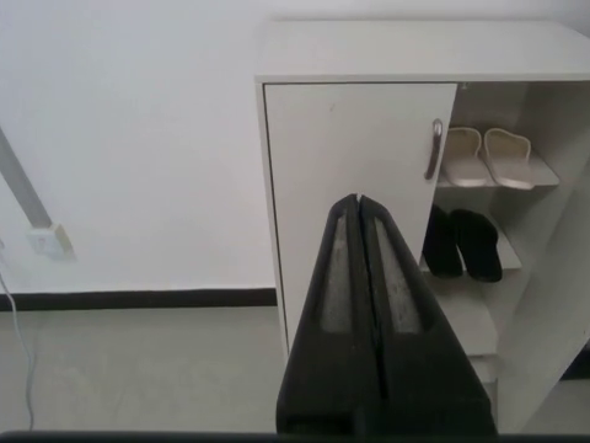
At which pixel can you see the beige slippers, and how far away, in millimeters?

(493, 154), 679mm

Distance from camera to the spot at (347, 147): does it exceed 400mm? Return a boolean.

True

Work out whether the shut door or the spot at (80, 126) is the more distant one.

The spot at (80, 126)

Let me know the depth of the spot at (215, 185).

Around 903mm

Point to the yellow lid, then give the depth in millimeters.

Not in this picture

